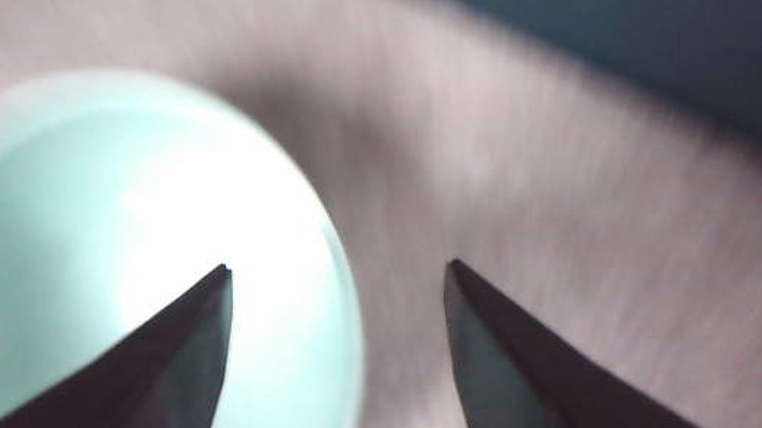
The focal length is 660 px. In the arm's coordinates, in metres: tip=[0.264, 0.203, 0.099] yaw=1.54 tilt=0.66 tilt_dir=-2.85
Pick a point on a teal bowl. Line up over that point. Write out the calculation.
Teal bowl: pixel (87, 192)
Spot straight below the gripper: (396, 289)
Offset right in the picture ≈ -0.088 m
Offset up in the picture ≈ 0.026 m
Picture right, in the arm's axes = (cos(yaw), sin(yaw)) = (cos(1.54), sin(1.54)) = (0.031, 1.000)
Picture up, in the arm's axes = (-sin(yaw), cos(yaw)) = (-1.000, 0.031)
Move = offset right · picture right + offset up · picture up = -0.088 · (0.031, 1.000) + 0.026 · (-1.000, 0.031) = (-0.029, -0.087) m
New position = tip + move = (0.264, 0.203) + (-0.029, -0.087) = (0.235, 0.116) m
Distance to move = √((-0.029)² + (-0.087)²) = 0.092 m
Lined up already (within 0.02 m)? 0.092 ≥ 0.02, so no
